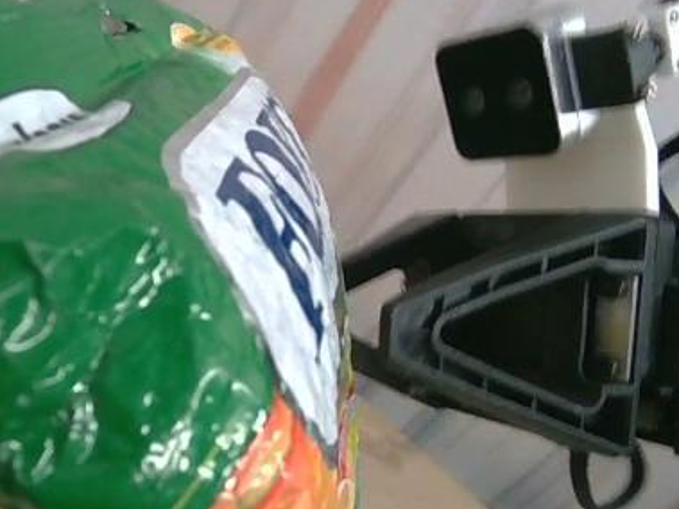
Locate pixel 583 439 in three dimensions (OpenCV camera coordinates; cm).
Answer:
(6.5, 5.0, 19.5)

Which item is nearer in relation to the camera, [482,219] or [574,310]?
[574,310]

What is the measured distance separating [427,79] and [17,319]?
0.653m

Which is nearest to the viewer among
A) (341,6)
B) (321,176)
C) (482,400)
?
(482,400)

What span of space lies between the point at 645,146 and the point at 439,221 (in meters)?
0.065

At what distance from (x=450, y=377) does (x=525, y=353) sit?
0.040 meters

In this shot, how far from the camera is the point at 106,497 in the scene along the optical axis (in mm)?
52

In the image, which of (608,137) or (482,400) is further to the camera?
(608,137)

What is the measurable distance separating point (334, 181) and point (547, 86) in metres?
0.516

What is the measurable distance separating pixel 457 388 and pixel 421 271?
0.063 m

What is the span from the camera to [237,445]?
59 millimetres

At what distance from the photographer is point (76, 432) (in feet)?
0.170

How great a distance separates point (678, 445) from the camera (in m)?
0.201

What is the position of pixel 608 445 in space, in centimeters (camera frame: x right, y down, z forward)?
(7.1, 5.1, 19.4)

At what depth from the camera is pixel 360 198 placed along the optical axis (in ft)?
2.379

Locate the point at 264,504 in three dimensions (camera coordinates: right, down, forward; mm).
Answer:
(-7, 22, 60)

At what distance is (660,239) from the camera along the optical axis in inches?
7.75

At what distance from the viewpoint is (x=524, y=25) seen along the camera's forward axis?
8.63 inches

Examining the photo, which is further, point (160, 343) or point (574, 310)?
point (574, 310)

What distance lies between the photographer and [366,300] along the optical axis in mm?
749

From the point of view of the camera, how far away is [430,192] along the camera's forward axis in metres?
0.699

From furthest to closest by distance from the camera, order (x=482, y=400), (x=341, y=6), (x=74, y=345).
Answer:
(x=341, y=6)
(x=482, y=400)
(x=74, y=345)
